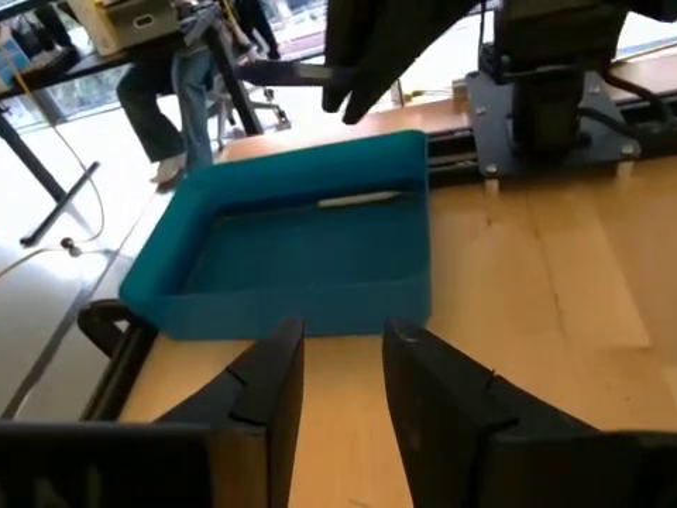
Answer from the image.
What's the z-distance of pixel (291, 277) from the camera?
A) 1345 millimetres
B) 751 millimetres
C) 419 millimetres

C

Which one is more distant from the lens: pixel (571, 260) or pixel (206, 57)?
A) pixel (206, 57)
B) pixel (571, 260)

A

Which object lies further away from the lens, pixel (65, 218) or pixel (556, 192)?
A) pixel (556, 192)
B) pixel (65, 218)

B

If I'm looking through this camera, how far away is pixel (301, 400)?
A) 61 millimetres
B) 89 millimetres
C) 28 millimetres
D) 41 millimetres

B

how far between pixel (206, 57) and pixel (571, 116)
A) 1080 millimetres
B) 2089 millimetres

B

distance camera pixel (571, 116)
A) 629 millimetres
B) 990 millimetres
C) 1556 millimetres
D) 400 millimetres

D

